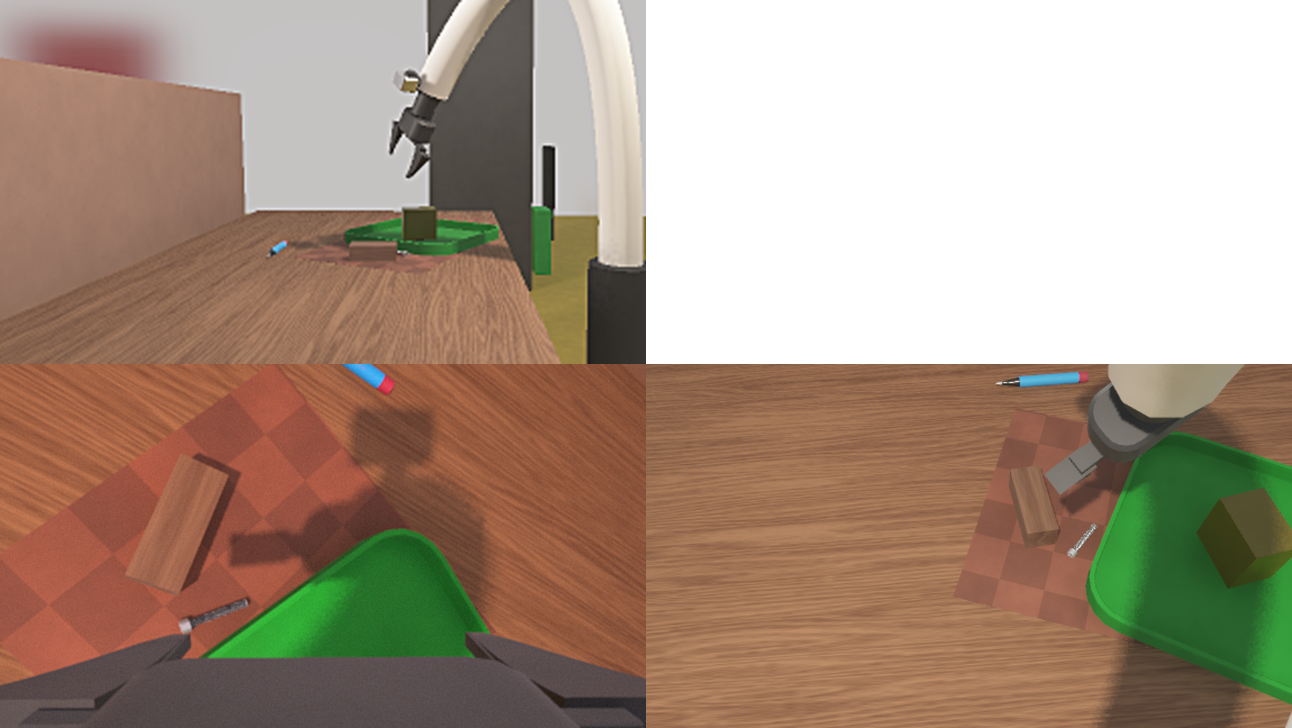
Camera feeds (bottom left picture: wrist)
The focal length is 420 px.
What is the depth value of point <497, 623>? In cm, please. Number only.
38.1

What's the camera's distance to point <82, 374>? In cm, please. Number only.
27.6

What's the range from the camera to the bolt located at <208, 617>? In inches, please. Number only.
11.0

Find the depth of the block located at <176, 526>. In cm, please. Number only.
25.7

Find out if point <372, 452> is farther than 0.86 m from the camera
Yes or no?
no

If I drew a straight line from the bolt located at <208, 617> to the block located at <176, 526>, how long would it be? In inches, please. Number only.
2.5

